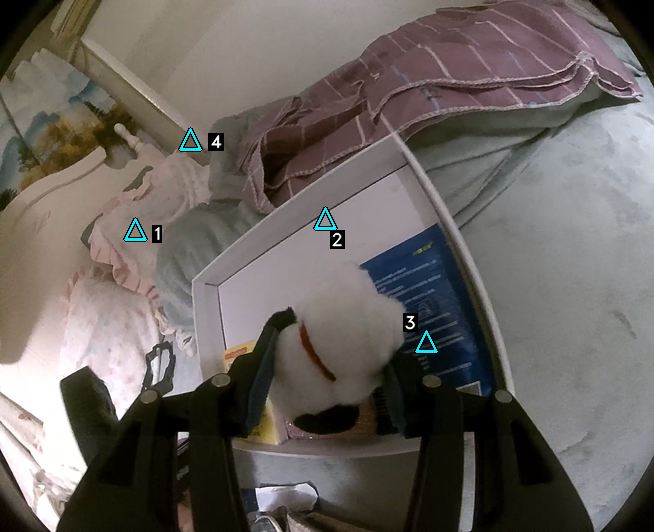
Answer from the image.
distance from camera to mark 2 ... 22.2 centimetres.
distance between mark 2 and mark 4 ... 110.2 centimetres.
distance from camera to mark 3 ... 14.7 centimetres.
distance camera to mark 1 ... 60.2 centimetres.
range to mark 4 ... 93.4 centimetres.
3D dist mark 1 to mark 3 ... 80.9 centimetres.
